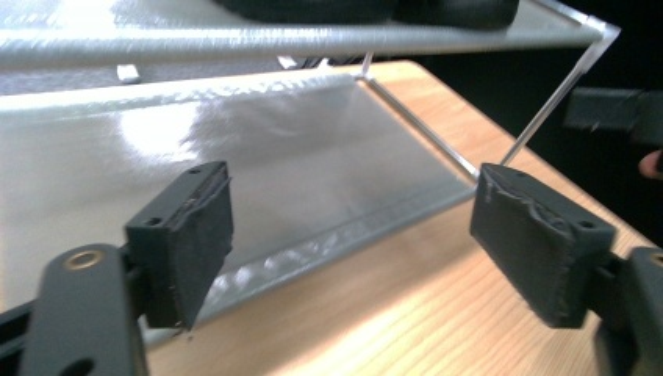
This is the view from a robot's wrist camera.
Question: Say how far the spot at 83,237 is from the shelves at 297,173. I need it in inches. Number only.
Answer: 7.5

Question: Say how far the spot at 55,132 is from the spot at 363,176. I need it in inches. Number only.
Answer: 12.0

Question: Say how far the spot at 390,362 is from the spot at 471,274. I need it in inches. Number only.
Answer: 4.9

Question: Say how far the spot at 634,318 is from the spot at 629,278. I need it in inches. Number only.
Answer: 0.3

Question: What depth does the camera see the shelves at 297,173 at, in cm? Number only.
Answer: 35.7

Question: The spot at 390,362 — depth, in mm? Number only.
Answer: 249

